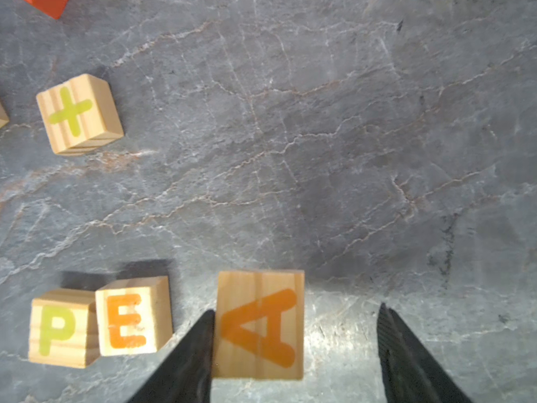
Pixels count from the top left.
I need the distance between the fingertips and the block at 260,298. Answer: 0.9 inches
